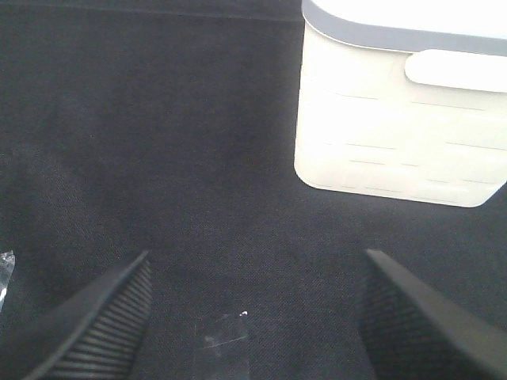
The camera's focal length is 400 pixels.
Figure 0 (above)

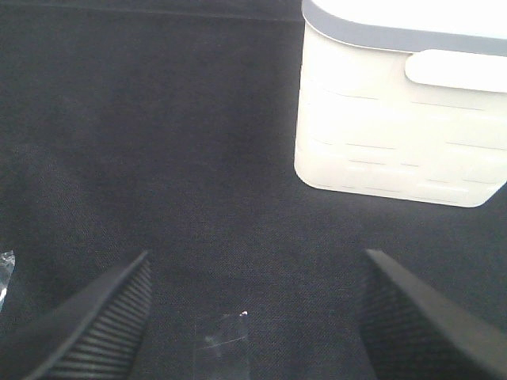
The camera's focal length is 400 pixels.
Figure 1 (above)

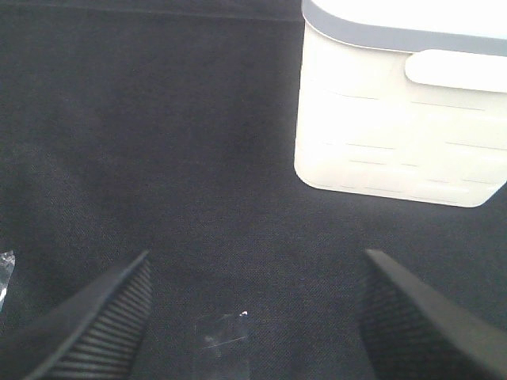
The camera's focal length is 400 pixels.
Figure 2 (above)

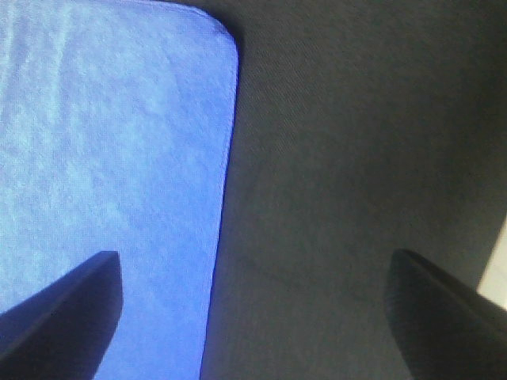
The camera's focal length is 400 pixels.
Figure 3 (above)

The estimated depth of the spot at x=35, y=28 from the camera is 12 inches.
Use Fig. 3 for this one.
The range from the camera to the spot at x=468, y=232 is 11 inches.
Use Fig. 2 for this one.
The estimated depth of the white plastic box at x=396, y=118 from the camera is 13 inches.
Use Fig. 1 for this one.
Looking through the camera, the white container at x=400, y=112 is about 13 inches away.
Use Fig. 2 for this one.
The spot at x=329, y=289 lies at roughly 14 inches from the camera.
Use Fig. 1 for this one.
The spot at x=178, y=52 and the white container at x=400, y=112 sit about 15 inches from each other.
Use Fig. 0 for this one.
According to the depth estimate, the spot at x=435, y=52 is 11 inches from the camera.
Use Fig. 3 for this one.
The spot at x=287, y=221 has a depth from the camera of 12 inches.
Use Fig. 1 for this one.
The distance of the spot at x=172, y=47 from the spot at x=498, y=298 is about 20 inches.
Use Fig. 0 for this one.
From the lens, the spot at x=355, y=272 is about 15 inches away.
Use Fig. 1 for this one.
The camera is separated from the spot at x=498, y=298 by 15 inches.
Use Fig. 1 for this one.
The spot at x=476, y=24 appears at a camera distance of 11 inches.
